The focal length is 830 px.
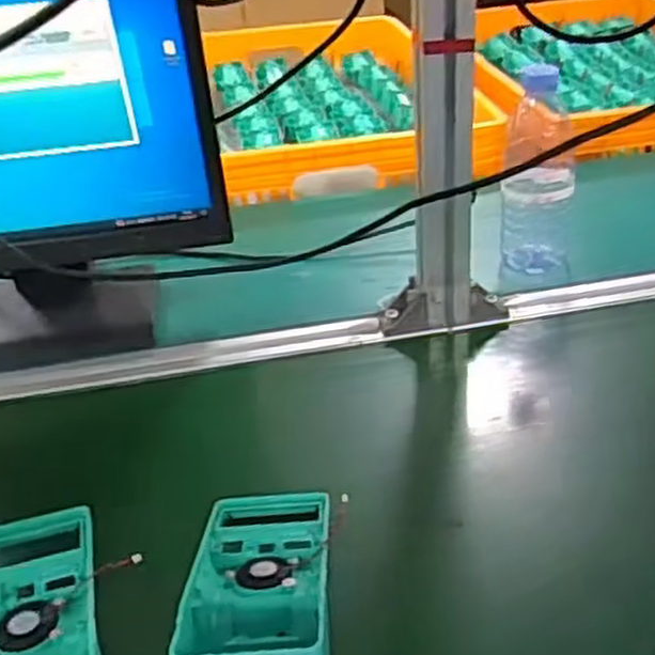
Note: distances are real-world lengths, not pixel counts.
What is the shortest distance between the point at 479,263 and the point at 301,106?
2.195 feet

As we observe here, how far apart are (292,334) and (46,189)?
252 millimetres

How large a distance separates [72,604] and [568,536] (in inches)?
31.80

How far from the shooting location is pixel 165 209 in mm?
769

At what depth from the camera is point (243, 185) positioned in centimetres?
104.2

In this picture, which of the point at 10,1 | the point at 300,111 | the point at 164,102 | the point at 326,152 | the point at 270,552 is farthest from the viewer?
the point at 300,111

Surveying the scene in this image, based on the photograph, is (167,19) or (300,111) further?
(300,111)

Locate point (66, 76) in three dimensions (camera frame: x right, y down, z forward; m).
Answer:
(-0.213, -0.205, 0.691)

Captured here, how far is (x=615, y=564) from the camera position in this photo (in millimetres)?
1034

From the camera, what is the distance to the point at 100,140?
0.73 meters

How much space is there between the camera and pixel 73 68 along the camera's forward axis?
688 millimetres

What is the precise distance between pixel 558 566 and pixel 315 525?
706 mm

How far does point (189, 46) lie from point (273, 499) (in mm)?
377

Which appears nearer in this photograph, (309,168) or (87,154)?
(87,154)

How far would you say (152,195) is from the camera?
760 millimetres

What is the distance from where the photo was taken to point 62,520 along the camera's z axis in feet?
1.75

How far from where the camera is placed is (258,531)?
54.3 cm

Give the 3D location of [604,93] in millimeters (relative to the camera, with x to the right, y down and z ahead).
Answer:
(458, -387, 1350)

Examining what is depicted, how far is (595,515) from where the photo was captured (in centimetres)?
108.1

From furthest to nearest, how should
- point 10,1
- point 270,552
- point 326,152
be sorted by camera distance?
point 326,152, point 10,1, point 270,552

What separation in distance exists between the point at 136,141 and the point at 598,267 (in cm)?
57.8

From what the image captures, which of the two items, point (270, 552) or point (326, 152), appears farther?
point (326, 152)

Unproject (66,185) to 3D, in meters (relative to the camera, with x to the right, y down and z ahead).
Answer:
(-0.230, -0.126, 0.747)
